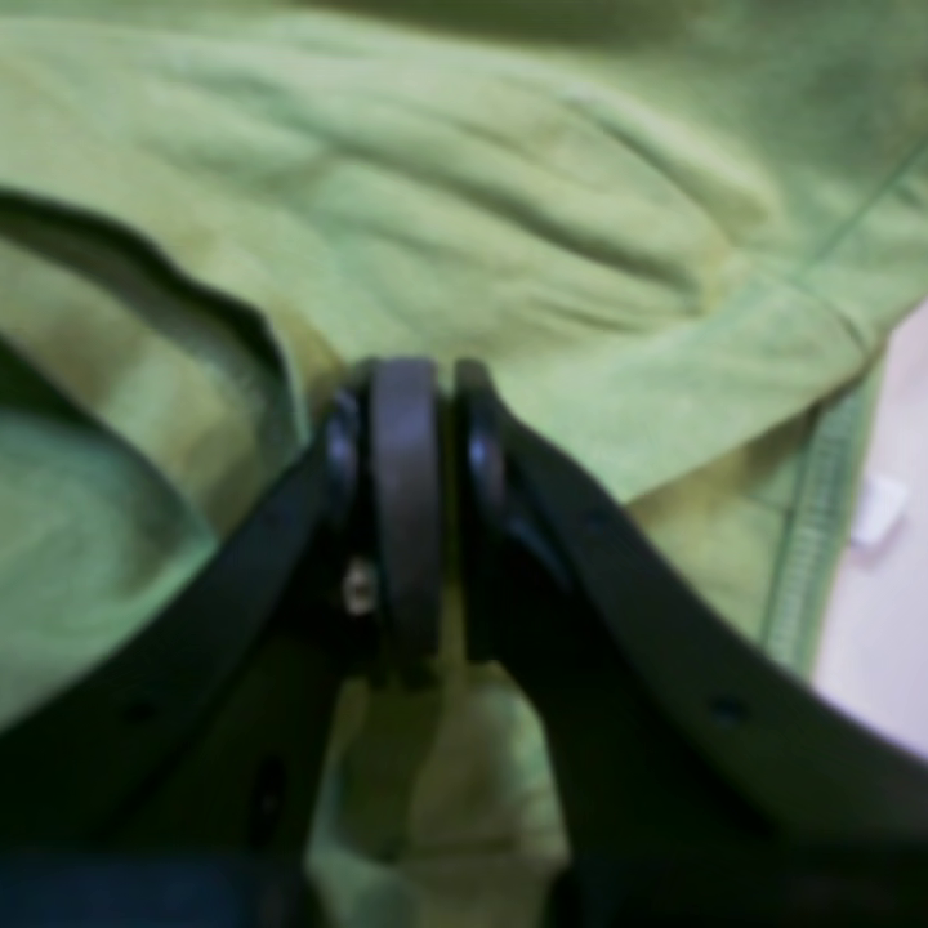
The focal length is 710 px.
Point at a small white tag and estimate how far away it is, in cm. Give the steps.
Location: (880, 511)
Opposite edges: (869, 553), (888, 475)
Size in the image = √((888 - 869)² + (553 - 475)²) = 80 px
Actual size ≈ 1.5 cm
Distance = focal length · actual size / size in the image = 710 · 1.5 / 80 = 13.3 cm
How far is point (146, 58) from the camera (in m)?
0.116
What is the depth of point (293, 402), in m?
0.107
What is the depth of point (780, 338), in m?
0.123
